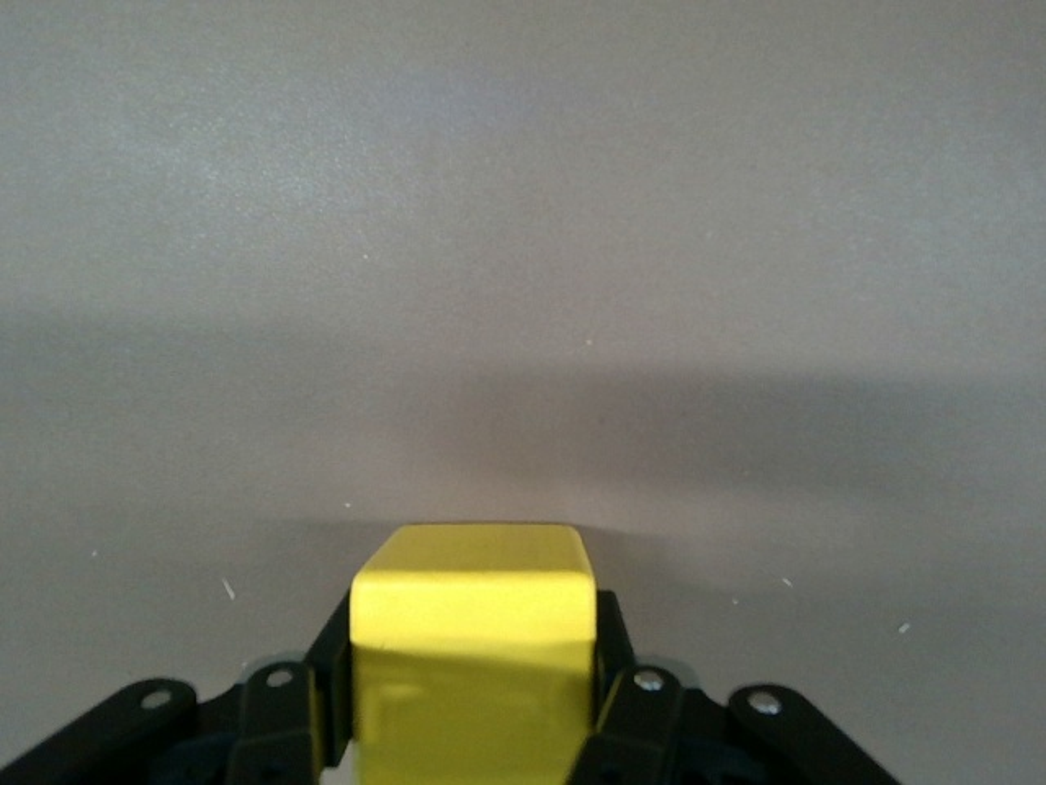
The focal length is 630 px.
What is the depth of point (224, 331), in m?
0.166
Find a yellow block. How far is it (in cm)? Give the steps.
Position in the image: (469, 614)
Endpoints: (353, 654), (592, 654)
Size in the image = 592 - 353 = 239 px
Actual size: about 5.0 cm
Depth = focal length * actual size / size in the image = 630 * 5.0 / 239 = 13.2 cm
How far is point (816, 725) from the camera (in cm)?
10.0
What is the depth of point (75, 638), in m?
0.182
